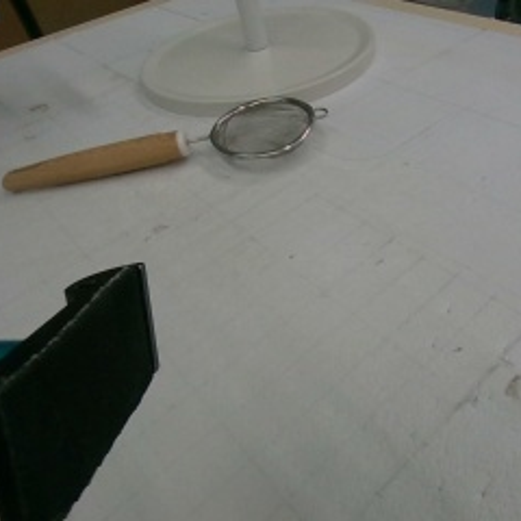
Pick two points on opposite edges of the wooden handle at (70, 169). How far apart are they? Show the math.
True span ≈ 12.4 cm
Edge pixels: (3, 185), (185, 143)
Span in pixels = √((185 − 3)² + (185 − 143)²) = 187 px
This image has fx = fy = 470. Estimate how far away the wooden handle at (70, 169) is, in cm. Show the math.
Depth = focal length × true span / span in pixels = 470 × 12.4 / 187 = 31.2 cm
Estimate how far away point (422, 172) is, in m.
0.28
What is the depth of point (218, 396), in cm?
18.7
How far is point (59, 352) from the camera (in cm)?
6.4
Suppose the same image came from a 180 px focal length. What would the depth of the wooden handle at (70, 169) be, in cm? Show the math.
Depth = focal length × true span / span in pixels = 180 × 12.4 / 187 = 11.9 cm
